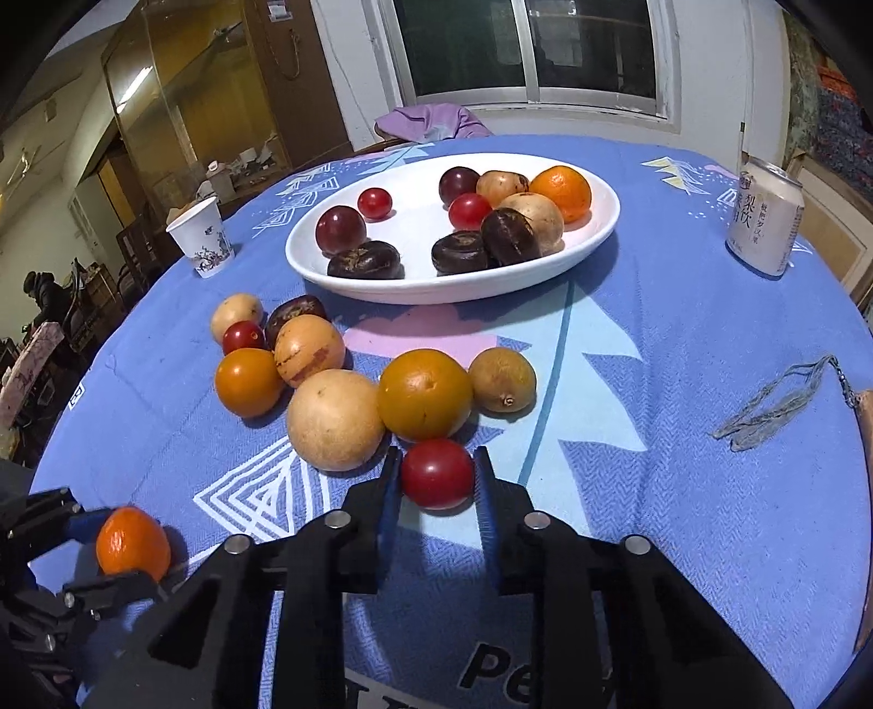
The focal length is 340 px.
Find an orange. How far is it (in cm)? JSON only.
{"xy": [425, 392], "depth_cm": 11.6}
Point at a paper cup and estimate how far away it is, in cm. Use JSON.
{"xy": [198, 232], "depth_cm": 28.1}
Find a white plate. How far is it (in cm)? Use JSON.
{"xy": [419, 220], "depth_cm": 26.8}
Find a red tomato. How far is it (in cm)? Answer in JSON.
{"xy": [437, 466], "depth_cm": 10.9}
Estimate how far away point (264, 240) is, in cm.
35.0
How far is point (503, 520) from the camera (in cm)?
8.1
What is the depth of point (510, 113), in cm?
99.6
